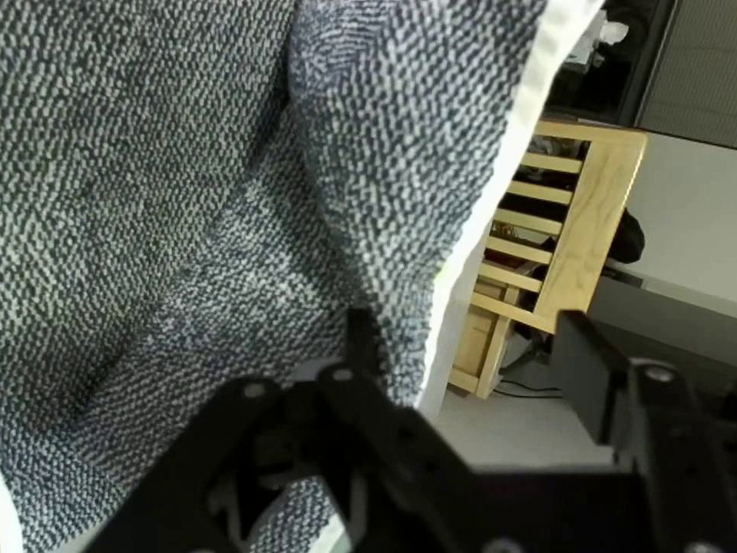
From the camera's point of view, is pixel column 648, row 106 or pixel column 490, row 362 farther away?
Pixel column 648, row 106.

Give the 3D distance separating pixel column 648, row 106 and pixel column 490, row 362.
2.57 m.

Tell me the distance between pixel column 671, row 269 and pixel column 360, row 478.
3.50 m.

